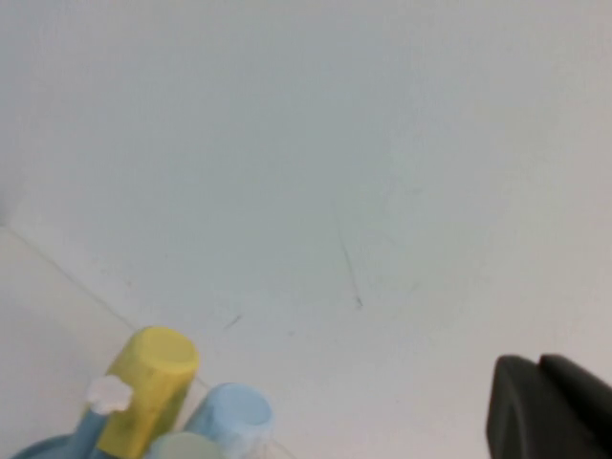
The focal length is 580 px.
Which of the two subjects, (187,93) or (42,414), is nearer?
(42,414)

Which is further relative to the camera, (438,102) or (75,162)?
(75,162)

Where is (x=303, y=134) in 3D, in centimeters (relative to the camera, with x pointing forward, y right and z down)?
(57.3, -0.1, -10.6)

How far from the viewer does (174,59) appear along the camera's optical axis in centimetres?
61.0

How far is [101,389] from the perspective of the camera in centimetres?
39.1

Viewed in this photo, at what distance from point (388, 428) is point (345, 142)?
1.012 feet

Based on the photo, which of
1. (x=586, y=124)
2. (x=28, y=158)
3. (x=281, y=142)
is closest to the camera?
(x=586, y=124)

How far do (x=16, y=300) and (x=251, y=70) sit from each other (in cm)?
32.2

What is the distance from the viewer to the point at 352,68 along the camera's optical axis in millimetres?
536

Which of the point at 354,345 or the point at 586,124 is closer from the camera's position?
the point at 586,124

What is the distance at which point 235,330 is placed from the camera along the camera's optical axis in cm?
67.1

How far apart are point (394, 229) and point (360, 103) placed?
123 mm

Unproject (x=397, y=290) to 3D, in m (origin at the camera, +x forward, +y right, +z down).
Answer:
(0.579, 0.093, 0.048)

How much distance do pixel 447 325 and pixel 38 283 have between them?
41.8cm

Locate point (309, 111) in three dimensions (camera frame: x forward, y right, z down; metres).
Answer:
(0.564, 0.005, -0.127)

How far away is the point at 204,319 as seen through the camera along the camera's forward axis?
0.685 m

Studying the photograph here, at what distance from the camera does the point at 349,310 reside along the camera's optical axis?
1.995ft

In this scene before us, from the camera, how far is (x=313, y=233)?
1.962 ft

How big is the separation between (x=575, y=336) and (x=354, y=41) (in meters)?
0.332

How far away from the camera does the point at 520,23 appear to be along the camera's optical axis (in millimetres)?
472

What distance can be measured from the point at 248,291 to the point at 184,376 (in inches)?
8.52

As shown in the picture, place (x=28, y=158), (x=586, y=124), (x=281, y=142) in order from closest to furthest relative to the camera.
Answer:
(x=586, y=124)
(x=281, y=142)
(x=28, y=158)

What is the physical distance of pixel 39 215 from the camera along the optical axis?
0.708 m
